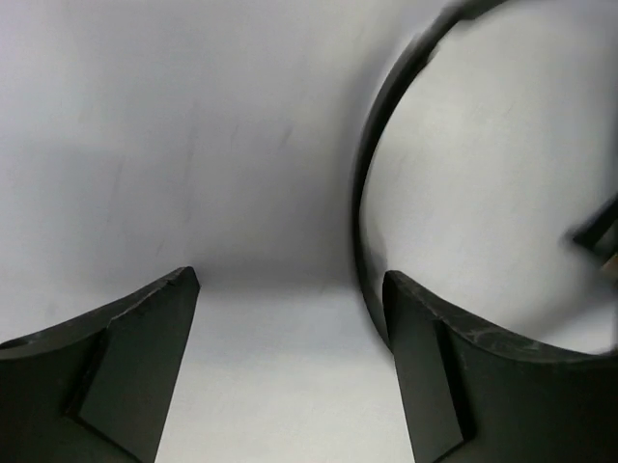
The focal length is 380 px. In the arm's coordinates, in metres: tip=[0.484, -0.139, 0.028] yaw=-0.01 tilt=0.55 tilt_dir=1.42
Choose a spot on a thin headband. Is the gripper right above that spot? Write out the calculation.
Thin headband: pixel (361, 183)
Going straight down, the gripper lands at: (287, 274)
Offset right in the picture ≈ 0.027 m
Offset up in the picture ≈ 0.037 m
Picture right, in the arm's axes = (cos(yaw), sin(yaw)) = (cos(-0.01), sin(-0.01)) = (1.000, -0.010)
Picture up, in the arm's axes = (-sin(yaw), cos(yaw)) = (0.010, 1.000)
Move = offset right * picture right + offset up * picture up = 0.027 * (1.000, -0.010) + 0.037 * (0.010, 1.000) = (0.027, 0.037) m
Target = tip + move = (0.484, -0.139) + (0.027, 0.037) = (0.511, -0.102) m
Length of the move = sqrt(0.027^2 + 0.037^2) = 0.046 m
Lined up (within 0.02 m)? 0.046 >= 0.02, so no
